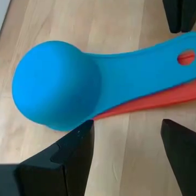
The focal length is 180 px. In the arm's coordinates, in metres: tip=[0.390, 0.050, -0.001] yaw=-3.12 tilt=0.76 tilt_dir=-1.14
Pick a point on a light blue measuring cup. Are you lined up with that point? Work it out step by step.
Light blue measuring cup: at (56, 84)
Spot straight below the gripper: (134, 133)
Gap right in the image ≈ -0.040 m
Gap up in the image ≈ 0.030 m
Image right, in the arm's axes = (cos(yaw), sin(yaw)) = (cos(-3.12), sin(-3.12)) = (-1.000, -0.022)
Image up, in the arm's axes = (-sin(yaw), cos(yaw)) = (0.022, -1.000)
Move = gap right * image right + gap up * image up = -0.040 * (-1.000, -0.022) + 0.030 * (0.022, -1.000) = (0.041, -0.029) m
New position = tip + move = (0.390, 0.050) + (0.041, -0.029) = (0.431, 0.021) m
Distance to move = sqrt(0.041^2 + (-0.029)^2) = 0.050 m
Lined up (within 0.02 m)? 0.050 >= 0.02, so no
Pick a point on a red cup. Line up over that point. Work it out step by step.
Red cup: at (166, 99)
Spot straight below the gripper: (134, 133)
Gap right in the image ≈ 0.024 m
Gap up in the image ≈ 0.020 m
Image right, in the arm's axes = (cos(yaw), sin(yaw)) = (cos(-3.12), sin(-3.12)) = (-1.000, -0.022)
Image up, in the arm's axes = (-sin(yaw), cos(yaw)) = (0.022, -1.000)
Move = gap right * image right + gap up * image up = 0.024 * (-1.000, -0.022) + 0.020 * (0.022, -1.000) = (-0.024, -0.021) m
New position = tip + move = (0.390, 0.050) + (-0.024, -0.021) = (0.366, 0.029) m
Distance to move = sqrt((-0.024)^2 + (-0.021)^2) = 0.032 m
Lined up before the move (within 0.02 m)? 0.032 >= 0.02, so no
